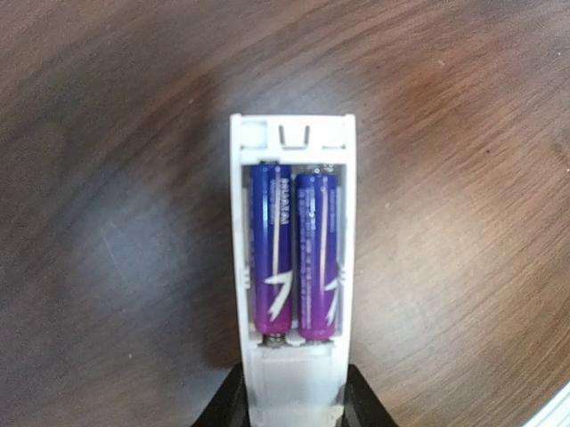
Would pixel (238, 180) be more than 2 in from the camera in this shot? Answer: Yes
Estimate the distance between the camera and pixel (362, 389). I need it in inches. Tell me briefly. Answer: Maybe 2.9 in.
Depth of pixel (232, 103) from the viewer (inches)? Tell me briefly. Answer: About 3.7 in from the camera.
Estimate the camera's range to pixel (324, 281). I need it in inches. Tell me briefly. Answer: About 2.8 in.
In this image, is pixel (146, 388) over 2.1 in away from the camera? Answer: Yes
how far away is pixel (362, 389) from pixel (232, 103)
I need it in inches. Tell me briefly. Answer: Just about 3.8 in.
Between pixel (148, 278) and pixel (238, 180), what's the distance (inches)? Tell me briefly. Answer: roughly 2.3 in
How far does the camera sit from pixel (148, 278) (inches)? Tell me briefly. Answer: Approximately 3.8 in.
